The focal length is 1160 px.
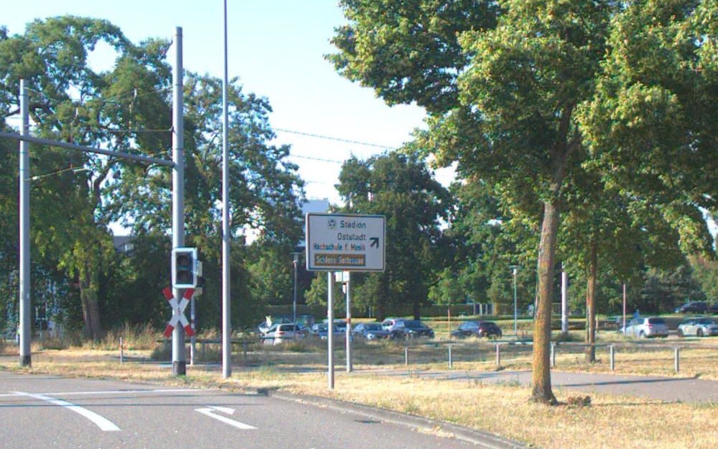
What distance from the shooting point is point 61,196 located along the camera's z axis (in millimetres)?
51324

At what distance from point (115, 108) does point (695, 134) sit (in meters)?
31.8

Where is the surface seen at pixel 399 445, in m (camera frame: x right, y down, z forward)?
(0.49, 2.54, 13.92)

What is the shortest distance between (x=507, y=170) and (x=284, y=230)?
3938cm

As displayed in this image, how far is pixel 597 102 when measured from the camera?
1614 cm

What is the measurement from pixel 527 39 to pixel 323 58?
10.9ft

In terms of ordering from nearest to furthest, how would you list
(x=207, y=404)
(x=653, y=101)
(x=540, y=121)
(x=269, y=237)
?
(x=653, y=101) < (x=540, y=121) < (x=207, y=404) < (x=269, y=237)

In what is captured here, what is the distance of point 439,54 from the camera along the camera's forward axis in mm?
19283

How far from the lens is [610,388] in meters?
22.1

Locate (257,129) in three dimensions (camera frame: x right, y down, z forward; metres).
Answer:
(-5.24, -4.62, 59.98)

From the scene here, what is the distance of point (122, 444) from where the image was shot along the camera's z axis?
13903 millimetres

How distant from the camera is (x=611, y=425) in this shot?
51.2 ft

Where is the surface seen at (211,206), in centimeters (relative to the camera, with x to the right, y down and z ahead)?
(-715, -82, 5620)

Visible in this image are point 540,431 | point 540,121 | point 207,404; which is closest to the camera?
point 540,431

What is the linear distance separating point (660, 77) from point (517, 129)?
323cm

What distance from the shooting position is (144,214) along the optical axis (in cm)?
5639

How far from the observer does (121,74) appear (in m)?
46.1

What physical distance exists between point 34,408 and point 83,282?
105 ft

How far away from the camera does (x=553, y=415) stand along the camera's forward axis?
1695 centimetres

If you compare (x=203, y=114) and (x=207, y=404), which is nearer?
(x=207, y=404)

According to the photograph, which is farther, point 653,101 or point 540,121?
point 540,121

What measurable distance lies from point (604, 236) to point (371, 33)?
46.1 ft

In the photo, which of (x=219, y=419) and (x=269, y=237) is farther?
(x=269, y=237)
